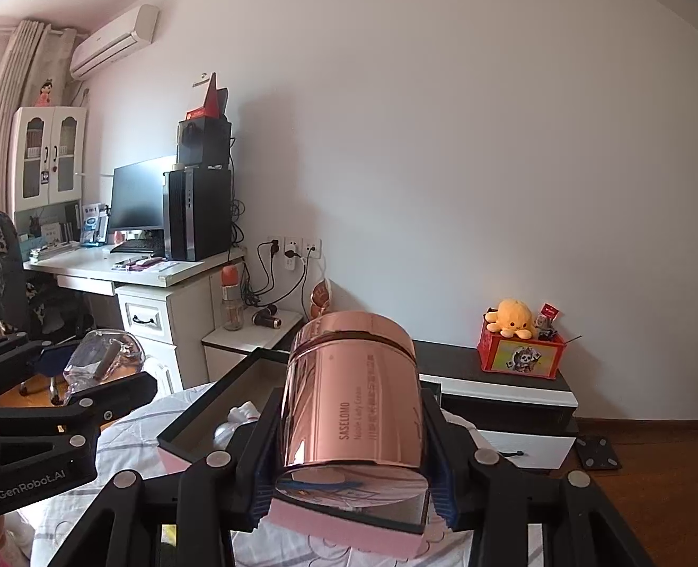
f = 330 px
Along the depth axis, the point at (103, 244) lies beyond the rose-gold jar near (352, 411) by 156 cm.
A string stretched from the rose-gold jar near (352, 411) to the point at (98, 316) would measure 266 cm.
Measured from the camera, the point at (367, 272) is 139 cm away.
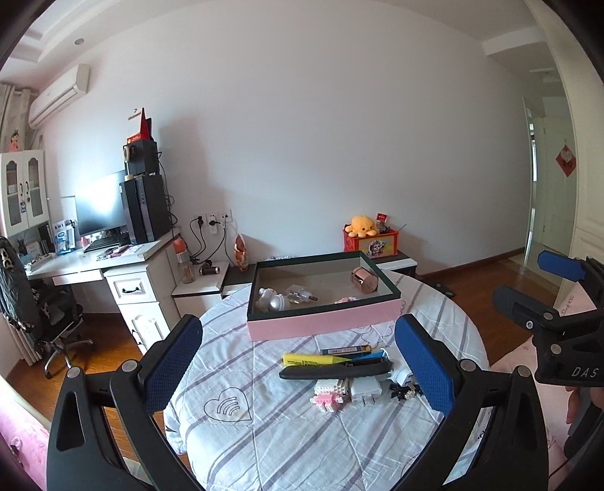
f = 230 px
Along the depth axis, the copper cylinder near (364, 280) lies beyond the round table near (264, 434) by 28 cm.
A string stretched from the yellow highlighter near (312, 360) to the round table near (264, 434) would measure 13 cm.
Measured from the camera, the white desk near (113, 261) is 90 cm away.
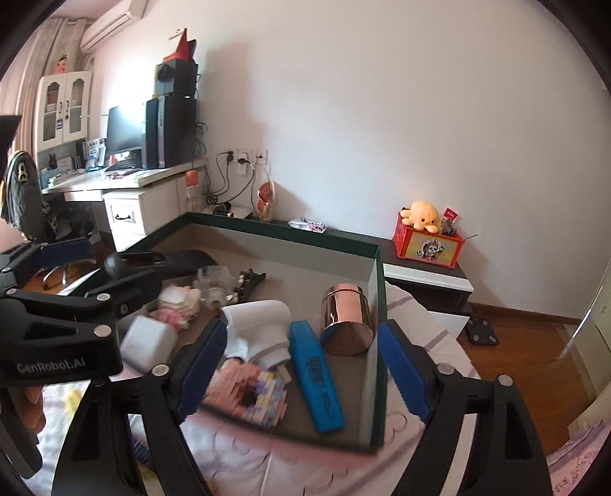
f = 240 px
Along the depth axis, the point at (207, 188) lies beyond the point at (227, 119) by 19 cm.
A string stretched from the copper tin near (346, 319) to the point at (207, 188) would measure 132 cm.
Measured from the camera, the copper tin near (346, 319) is 18 cm away.
